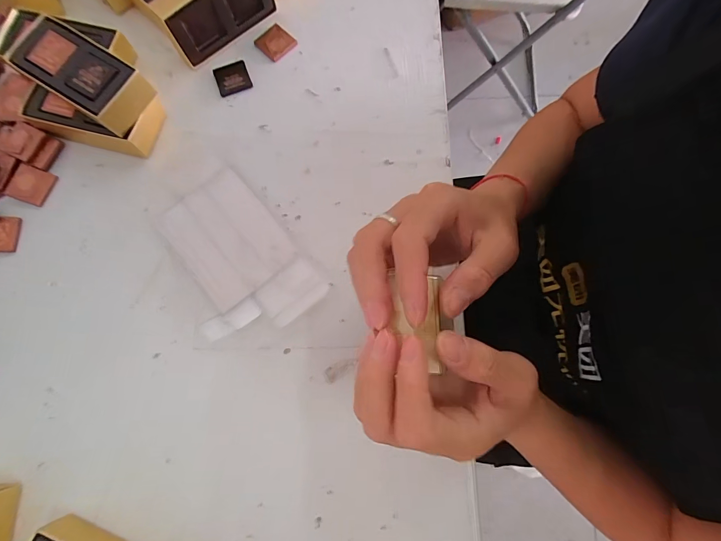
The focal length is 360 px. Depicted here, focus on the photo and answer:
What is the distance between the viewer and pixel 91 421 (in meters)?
0.301

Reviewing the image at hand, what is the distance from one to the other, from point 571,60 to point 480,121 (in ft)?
1.487

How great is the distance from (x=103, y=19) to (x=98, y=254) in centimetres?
27.9

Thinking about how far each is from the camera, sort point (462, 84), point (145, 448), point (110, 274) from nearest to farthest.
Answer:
1. point (145, 448)
2. point (110, 274)
3. point (462, 84)

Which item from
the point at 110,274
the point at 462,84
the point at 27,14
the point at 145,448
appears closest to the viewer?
the point at 145,448

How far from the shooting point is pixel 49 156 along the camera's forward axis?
356 mm

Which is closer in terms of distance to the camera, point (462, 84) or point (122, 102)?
point (122, 102)

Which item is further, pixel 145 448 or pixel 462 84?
pixel 462 84

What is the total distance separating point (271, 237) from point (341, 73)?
0.623 feet

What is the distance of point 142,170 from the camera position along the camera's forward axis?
35.2cm

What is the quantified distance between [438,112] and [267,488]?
37.3 cm

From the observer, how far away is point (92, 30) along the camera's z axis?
0.362m

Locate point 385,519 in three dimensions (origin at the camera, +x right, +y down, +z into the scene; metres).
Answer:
(0.019, 0.192, 0.279)

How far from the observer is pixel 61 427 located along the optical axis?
30.0 centimetres

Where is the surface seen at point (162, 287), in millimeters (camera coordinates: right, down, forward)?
(-177, 15, 323)

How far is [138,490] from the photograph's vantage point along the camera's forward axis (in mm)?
288

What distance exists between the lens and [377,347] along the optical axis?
18.2 centimetres

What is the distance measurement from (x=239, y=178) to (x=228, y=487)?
26.7cm

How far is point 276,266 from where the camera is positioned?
32.5cm

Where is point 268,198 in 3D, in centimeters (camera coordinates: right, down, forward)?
(-8.7, -6.8, 34.2)

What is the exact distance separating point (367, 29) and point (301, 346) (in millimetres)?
339

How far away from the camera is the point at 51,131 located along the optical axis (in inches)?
14.03
